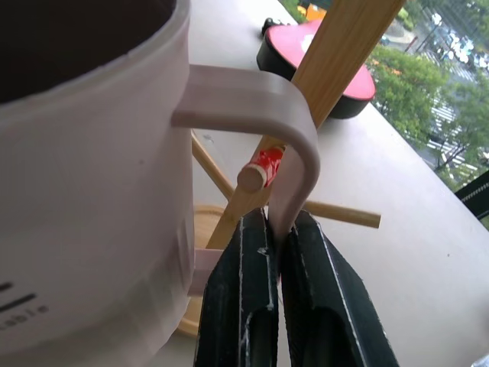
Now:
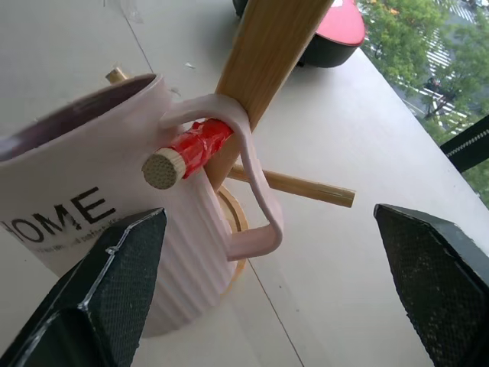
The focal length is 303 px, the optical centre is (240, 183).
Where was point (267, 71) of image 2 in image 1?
moved
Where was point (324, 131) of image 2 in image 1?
[342, 175]
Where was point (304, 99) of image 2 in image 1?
[322, 146]
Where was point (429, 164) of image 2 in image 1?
[445, 208]
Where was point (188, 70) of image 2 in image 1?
hidden
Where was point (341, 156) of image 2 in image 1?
[359, 199]
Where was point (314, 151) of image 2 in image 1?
[334, 194]
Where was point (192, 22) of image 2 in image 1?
hidden
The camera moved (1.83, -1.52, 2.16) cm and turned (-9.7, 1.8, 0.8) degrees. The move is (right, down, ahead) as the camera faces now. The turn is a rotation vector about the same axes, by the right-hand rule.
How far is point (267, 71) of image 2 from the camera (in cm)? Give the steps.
Match in image 1: it moved, so can't triangulate
Estimated depth ≈ 10.7 cm
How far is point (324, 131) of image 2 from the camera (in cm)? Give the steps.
Match in image 1: (342, 175)
Lens distortion: small
With the camera's turn undone = (342, 175) rotated by (9.7, -1.8, -0.8) degrees = (333, 122)
Parallax in x = 333 - 324 = 9 px, too small to triangulate
Estimated depth ≈ 40.2 cm
